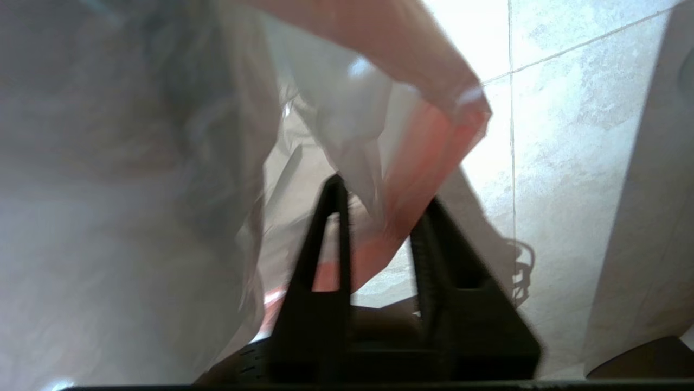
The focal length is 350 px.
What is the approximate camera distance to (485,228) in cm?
52.3

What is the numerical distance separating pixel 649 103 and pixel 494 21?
0.264 m

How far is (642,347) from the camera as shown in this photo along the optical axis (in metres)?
0.963

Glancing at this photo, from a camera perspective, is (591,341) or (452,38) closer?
(452,38)

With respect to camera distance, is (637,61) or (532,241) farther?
(532,241)

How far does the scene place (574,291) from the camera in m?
0.705

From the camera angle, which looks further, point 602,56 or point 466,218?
point 466,218

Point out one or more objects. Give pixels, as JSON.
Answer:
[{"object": "hem", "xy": [418, 179]}]

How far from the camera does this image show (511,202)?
50.0 cm

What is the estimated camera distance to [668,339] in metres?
0.956

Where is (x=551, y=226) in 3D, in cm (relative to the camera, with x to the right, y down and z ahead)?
(32.4, 4.9, 55.5)

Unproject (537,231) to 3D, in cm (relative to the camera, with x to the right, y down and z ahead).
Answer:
(30.1, 5.6, 55.6)

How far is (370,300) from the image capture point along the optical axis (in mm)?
578

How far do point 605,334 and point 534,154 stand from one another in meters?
0.708

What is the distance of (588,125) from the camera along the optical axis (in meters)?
0.439

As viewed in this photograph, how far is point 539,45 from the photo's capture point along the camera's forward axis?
359 millimetres

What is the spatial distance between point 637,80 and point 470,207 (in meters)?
0.244

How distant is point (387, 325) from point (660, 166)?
0.493 meters
